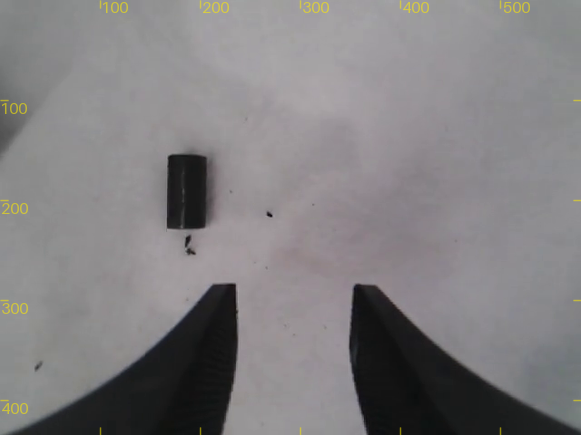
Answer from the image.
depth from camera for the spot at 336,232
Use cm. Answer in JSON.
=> {"estimate_cm": 27.5}
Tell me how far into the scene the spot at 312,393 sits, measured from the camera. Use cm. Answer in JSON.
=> {"estimate_cm": 25.6}
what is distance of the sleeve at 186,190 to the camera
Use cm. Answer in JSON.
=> {"estimate_cm": 22.6}
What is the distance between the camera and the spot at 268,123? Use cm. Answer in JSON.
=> {"estimate_cm": 28.3}
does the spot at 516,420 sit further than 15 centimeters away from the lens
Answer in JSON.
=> {"estimate": false}
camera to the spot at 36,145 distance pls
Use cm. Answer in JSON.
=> {"estimate_cm": 26.3}
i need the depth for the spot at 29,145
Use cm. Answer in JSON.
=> {"estimate_cm": 26.3}
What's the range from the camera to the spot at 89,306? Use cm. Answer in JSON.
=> {"estimate_cm": 25.0}
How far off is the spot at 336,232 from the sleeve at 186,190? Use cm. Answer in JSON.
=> {"estimate_cm": 9.8}
